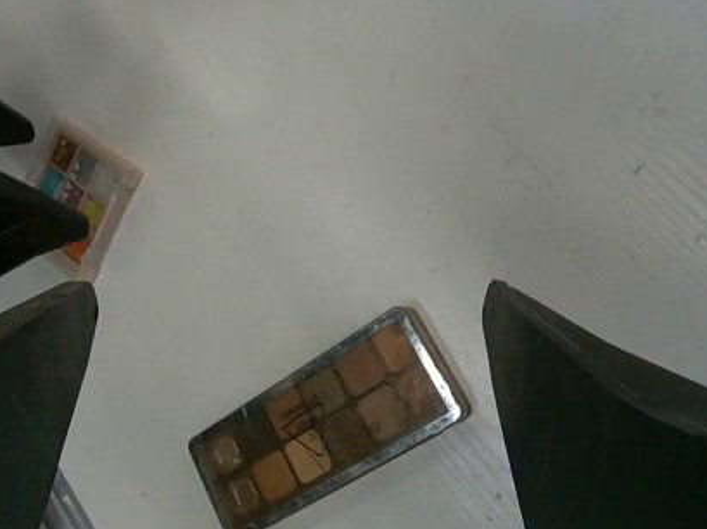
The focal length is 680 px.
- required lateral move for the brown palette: Right.
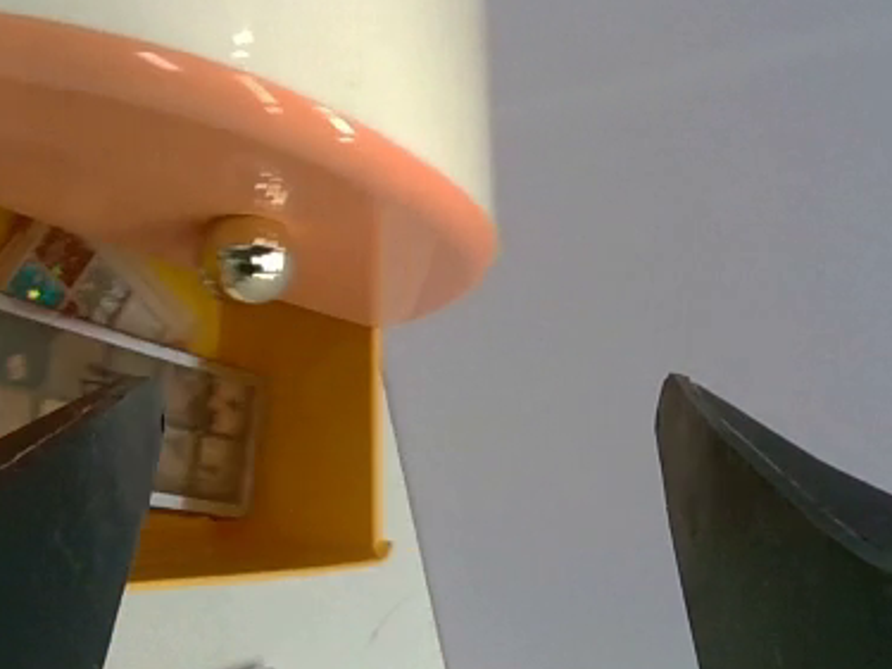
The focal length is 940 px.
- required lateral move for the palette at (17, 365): Left.
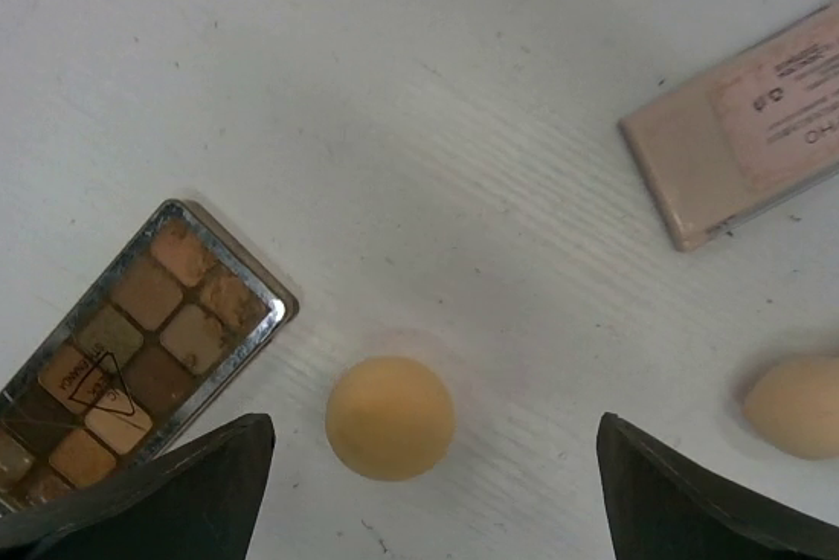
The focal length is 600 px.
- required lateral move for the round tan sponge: Left.
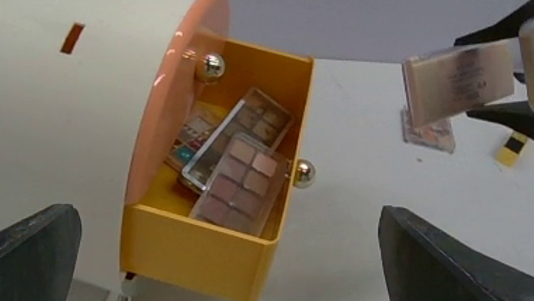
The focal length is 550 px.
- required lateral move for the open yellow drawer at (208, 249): Left.
